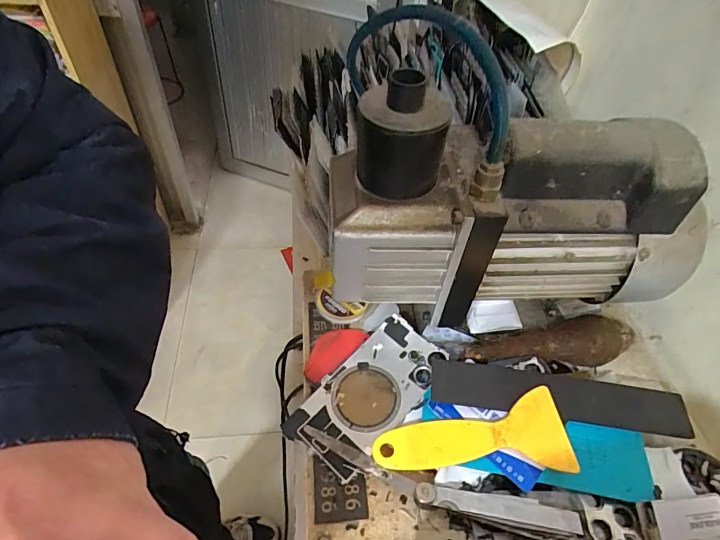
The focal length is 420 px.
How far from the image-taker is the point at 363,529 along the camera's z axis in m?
0.276

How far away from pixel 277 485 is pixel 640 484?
1.150m

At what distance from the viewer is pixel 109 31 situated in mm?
1184

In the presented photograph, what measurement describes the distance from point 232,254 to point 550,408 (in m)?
1.674

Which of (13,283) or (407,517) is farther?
(407,517)

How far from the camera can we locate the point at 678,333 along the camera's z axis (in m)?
0.432

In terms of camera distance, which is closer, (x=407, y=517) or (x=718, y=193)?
(x=407, y=517)

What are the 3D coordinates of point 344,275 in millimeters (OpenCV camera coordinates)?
(-11, 4, 302)

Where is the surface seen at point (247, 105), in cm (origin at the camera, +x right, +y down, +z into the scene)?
(-42.3, -61.5, 158.7)

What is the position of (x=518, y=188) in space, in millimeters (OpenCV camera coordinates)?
(105, -54, 280)

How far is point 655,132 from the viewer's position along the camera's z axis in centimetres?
28.6

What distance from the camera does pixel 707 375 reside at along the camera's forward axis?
39.7cm

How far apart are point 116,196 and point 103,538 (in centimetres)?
20.0

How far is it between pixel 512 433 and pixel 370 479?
0.345 feet

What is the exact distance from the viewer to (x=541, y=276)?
31.4 cm

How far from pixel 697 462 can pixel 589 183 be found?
0.226 meters

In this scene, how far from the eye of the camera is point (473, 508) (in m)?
0.274

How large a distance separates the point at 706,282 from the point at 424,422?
1.027 ft

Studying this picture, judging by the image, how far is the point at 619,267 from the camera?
316 mm

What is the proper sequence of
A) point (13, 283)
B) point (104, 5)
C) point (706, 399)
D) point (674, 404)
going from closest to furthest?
point (13, 283) < point (674, 404) < point (706, 399) < point (104, 5)

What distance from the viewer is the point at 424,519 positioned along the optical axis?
0.282m

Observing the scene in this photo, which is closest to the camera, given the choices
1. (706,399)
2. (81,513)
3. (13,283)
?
(81,513)

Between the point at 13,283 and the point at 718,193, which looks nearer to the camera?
the point at 13,283
